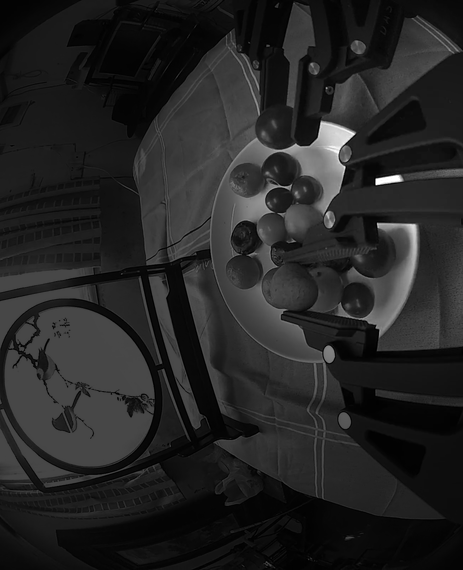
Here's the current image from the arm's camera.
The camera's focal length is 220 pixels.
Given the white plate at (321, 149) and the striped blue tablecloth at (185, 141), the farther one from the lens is the striped blue tablecloth.
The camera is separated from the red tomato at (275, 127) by 4 in.
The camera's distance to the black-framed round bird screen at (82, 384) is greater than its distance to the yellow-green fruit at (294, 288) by 6 in.
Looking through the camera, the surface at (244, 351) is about 13 in away.
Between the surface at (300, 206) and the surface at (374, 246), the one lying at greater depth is the surface at (300, 206).
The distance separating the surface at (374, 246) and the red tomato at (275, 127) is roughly 3 in.
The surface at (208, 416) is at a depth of 15 in.
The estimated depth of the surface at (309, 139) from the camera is 4 in.
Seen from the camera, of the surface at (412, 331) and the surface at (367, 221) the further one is the surface at (412, 331).
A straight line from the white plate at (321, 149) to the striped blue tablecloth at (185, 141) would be 12 in long.
